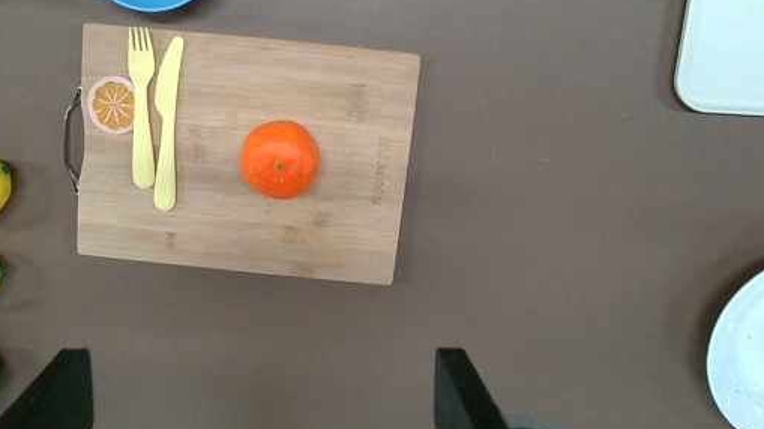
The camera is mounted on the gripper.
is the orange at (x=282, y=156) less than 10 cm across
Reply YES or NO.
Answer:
YES.
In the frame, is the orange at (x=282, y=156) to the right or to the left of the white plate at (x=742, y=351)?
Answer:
Left.
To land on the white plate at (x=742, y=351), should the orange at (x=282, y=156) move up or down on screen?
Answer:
Down.
